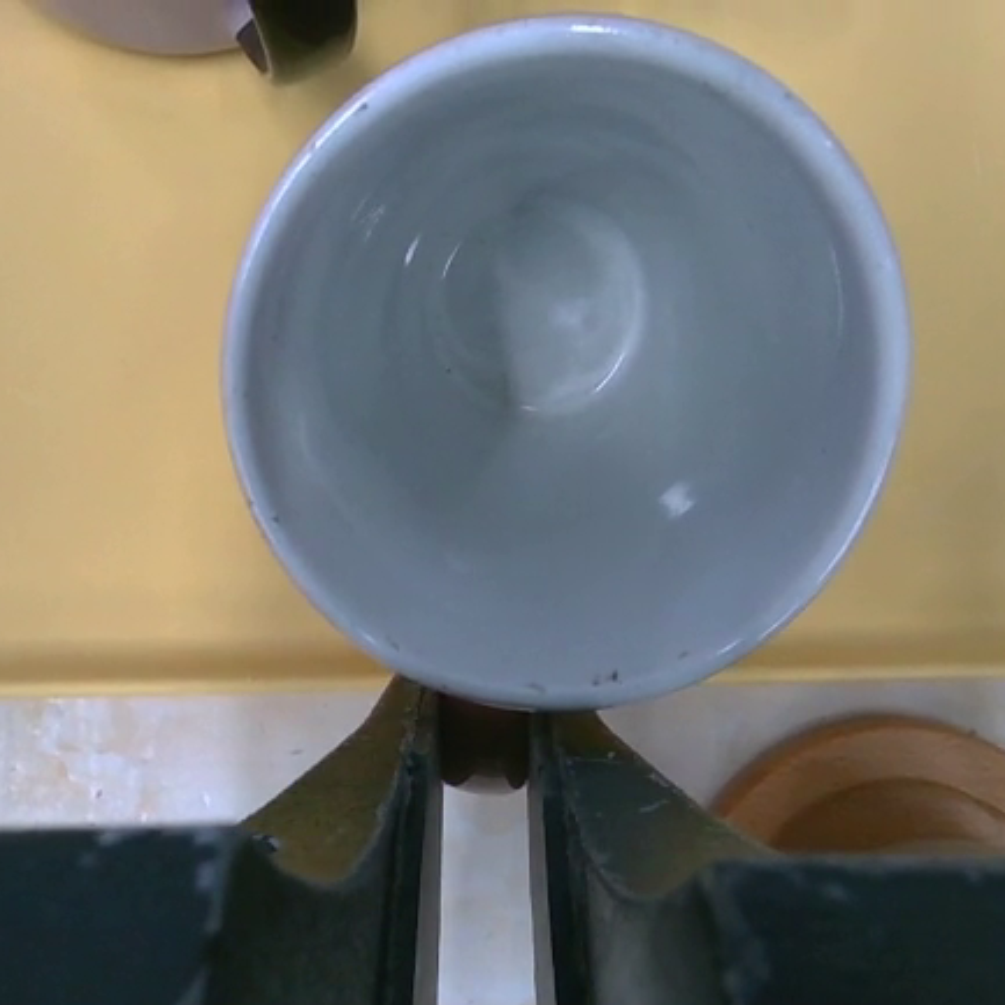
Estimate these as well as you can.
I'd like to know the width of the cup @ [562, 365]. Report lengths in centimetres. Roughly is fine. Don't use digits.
Seven centimetres
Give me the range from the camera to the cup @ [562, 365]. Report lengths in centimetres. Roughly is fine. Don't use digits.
Thirteen centimetres
